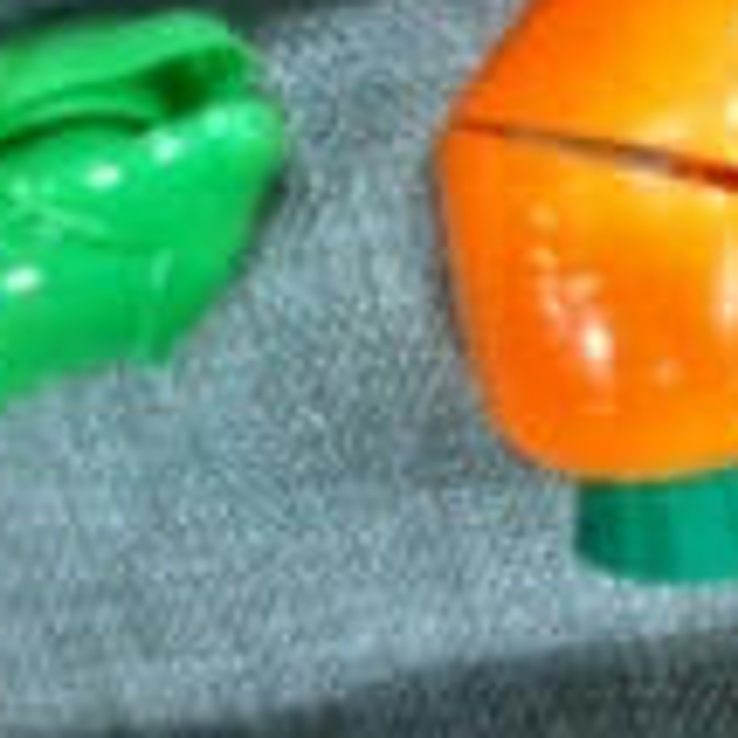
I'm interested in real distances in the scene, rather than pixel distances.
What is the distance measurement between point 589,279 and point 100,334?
0.156ft

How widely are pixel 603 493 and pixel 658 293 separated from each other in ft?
0.082

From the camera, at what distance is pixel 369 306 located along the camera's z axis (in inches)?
4.87

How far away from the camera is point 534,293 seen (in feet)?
0.315

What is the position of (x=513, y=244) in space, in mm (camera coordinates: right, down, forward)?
(13, -11, 96)

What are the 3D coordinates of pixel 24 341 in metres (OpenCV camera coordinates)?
(-0.032, -0.003, 0.100)

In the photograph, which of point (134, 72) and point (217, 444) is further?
point (217, 444)

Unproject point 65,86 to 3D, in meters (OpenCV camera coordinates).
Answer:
(-0.027, -0.025, 0.096)

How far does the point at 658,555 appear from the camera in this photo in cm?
10.3

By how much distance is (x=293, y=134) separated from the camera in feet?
0.396

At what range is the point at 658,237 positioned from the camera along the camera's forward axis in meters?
0.091

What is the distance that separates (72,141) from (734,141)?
0.058m

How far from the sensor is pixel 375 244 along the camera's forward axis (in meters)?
0.122

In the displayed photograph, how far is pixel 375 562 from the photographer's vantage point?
129 mm

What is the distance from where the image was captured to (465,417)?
126 millimetres

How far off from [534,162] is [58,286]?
0.045 meters

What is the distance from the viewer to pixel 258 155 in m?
0.101

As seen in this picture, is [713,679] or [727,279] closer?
[727,279]

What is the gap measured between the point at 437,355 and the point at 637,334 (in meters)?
0.035

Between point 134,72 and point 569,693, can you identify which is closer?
point 134,72

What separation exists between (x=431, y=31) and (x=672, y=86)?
0.118 ft
